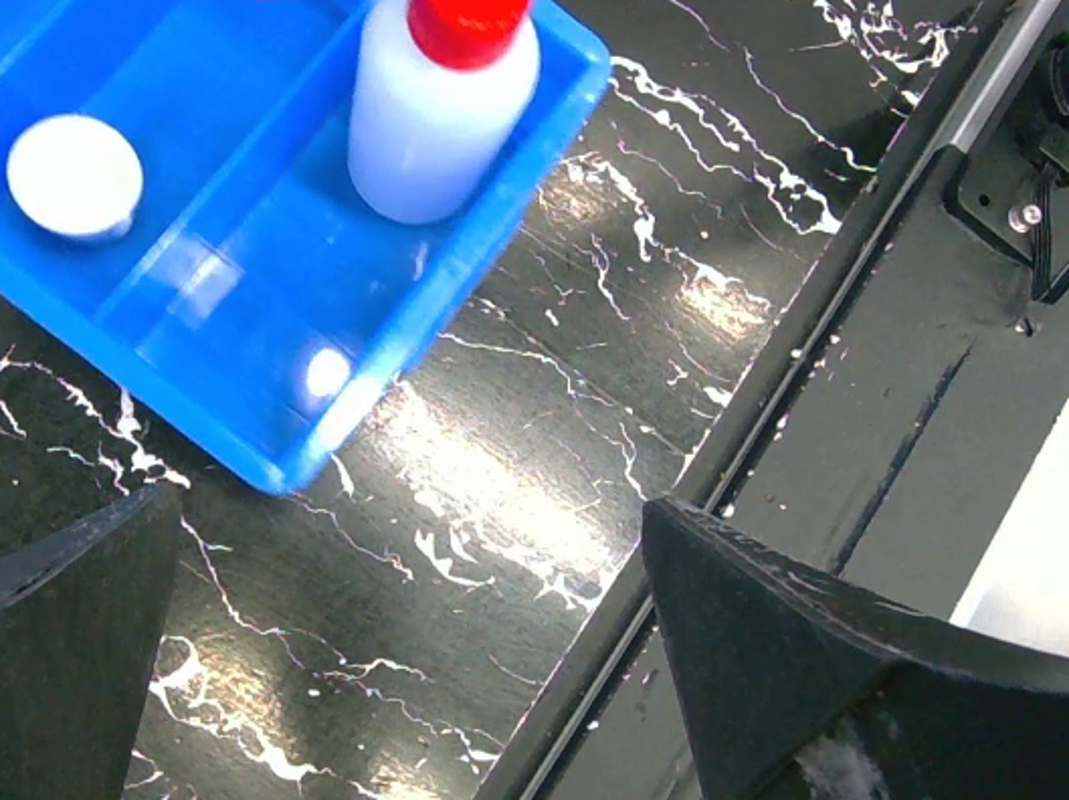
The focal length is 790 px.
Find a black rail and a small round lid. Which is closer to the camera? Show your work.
Black rail: at (827, 382), depth ≈ 37.3 cm
Small round lid: at (75, 174), depth ≈ 29.7 cm
Compare the depths: 29.7 < 37.3
Closer to the camera: small round lid
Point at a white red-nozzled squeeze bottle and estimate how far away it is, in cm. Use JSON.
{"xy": [433, 89], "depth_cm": 24.4}
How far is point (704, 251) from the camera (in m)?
0.37
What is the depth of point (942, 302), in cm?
38.4
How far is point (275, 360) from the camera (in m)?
0.34
